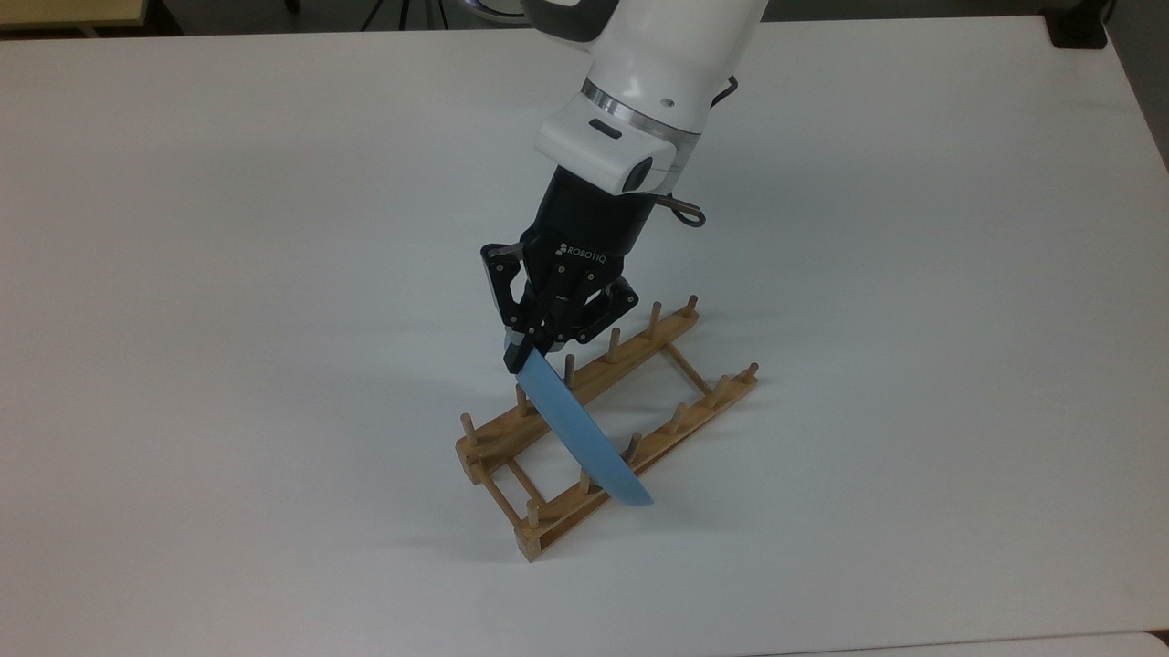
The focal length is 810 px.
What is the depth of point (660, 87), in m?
0.511
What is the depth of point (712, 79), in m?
0.521
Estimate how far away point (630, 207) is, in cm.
55.4
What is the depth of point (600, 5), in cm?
51.9
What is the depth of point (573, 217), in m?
0.556
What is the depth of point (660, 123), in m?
0.519
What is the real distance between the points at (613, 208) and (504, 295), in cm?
10.3
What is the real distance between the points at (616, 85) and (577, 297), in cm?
16.0
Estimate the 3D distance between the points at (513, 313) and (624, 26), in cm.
21.3
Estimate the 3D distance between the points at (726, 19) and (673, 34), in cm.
3.3
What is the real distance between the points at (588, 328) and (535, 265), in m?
0.075
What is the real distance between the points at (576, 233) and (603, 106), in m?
0.088
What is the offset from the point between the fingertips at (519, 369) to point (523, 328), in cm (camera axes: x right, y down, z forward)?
0.6, -3.3, -3.4
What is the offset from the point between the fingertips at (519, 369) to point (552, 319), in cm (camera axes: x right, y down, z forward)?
2.7, -3.9, -1.2
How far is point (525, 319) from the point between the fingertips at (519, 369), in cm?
5.3
